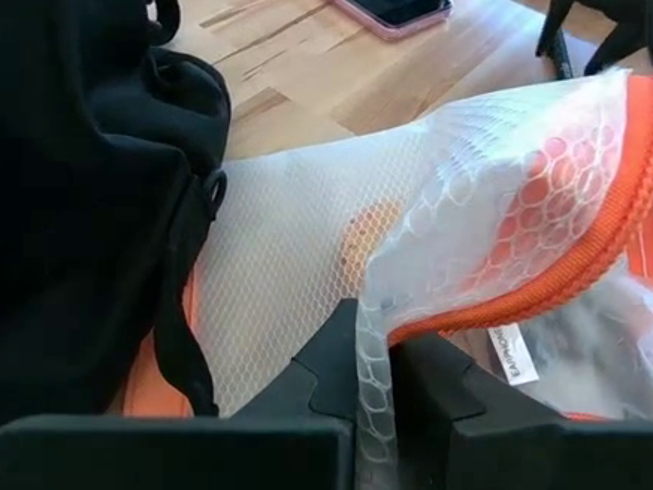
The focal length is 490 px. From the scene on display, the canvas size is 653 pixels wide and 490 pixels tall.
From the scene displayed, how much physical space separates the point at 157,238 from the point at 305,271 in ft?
0.21

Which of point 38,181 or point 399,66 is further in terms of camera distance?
point 399,66

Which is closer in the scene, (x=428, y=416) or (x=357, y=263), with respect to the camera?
(x=428, y=416)

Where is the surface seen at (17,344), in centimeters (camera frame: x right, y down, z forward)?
(-10.2, 3.3, 15.5)

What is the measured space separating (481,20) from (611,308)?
278 mm

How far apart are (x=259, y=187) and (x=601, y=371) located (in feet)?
0.55

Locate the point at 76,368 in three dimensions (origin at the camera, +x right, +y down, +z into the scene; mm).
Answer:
(-84, 41, 159)

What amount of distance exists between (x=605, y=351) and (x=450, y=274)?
156mm

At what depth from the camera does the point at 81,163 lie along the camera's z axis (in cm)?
15.9

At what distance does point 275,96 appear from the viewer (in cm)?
31.1

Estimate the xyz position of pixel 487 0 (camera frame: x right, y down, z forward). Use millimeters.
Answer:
(136, -206, 409)

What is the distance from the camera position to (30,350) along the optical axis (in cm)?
15.6

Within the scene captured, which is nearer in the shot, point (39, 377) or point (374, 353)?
point (374, 353)

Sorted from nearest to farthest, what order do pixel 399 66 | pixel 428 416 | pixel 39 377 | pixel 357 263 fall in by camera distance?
1. pixel 428 416
2. pixel 39 377
3. pixel 357 263
4. pixel 399 66

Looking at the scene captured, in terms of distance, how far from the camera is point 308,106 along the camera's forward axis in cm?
30.8

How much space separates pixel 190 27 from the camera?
13.63 inches

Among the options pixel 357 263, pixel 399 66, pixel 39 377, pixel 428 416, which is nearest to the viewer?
pixel 428 416

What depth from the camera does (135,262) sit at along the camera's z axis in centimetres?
17.2

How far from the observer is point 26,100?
146 mm

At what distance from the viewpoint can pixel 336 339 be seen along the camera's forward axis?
8.3cm

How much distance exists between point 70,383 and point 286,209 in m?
0.12

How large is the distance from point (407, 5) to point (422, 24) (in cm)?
2.2

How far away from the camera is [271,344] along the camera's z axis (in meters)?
0.18
